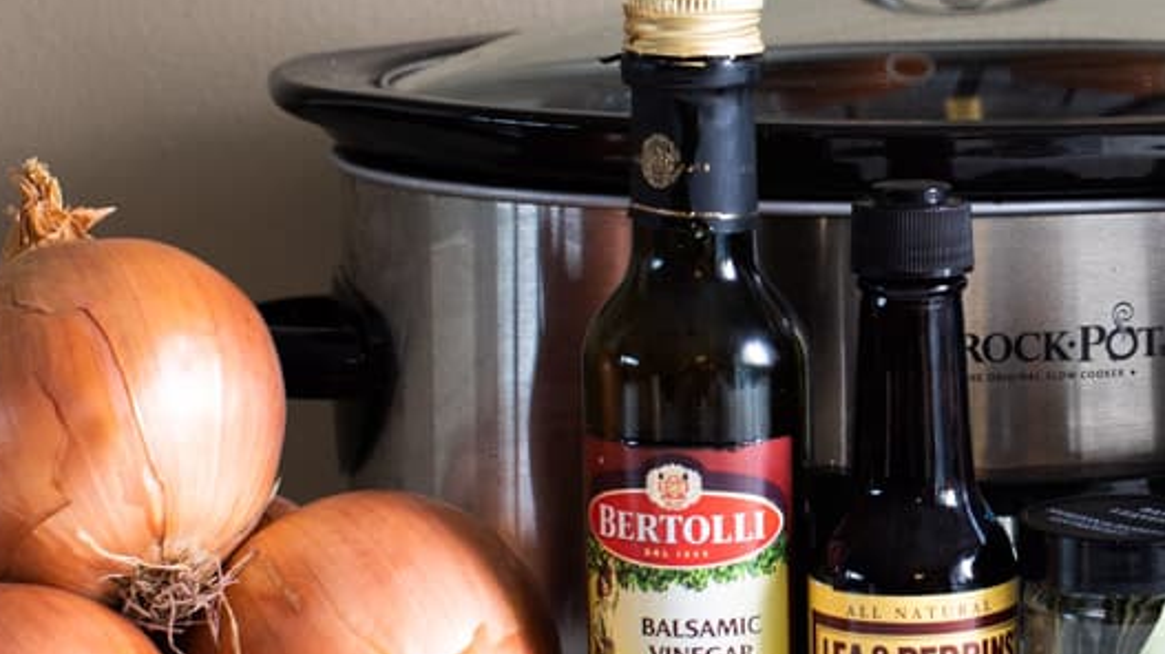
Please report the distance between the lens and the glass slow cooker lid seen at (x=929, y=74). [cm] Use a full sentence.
Relative to the camera, the glass slow cooker lid seen at (x=929, y=74) sits at a depth of 103.0 centimeters.

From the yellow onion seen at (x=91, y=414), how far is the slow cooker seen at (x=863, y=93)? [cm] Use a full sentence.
Measured point to point, the yellow onion seen at (x=91, y=414) and the slow cooker seen at (x=863, y=93) are 21.3 centimeters apart.

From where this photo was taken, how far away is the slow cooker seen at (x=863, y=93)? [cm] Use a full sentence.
The slow cooker seen at (x=863, y=93) lies at roughly 101.6 centimeters from the camera.

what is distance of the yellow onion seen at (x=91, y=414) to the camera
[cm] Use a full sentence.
The estimated depth of the yellow onion seen at (x=91, y=414) from the camera is 91.8 centimeters.

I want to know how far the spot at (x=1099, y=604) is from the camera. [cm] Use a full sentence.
The range from the camera to the spot at (x=1099, y=604) is 92.9 centimeters.

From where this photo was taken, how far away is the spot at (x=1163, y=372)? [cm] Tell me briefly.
The spot at (x=1163, y=372) sits 100.7 centimeters from the camera.

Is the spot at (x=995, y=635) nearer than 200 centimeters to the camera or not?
Yes.

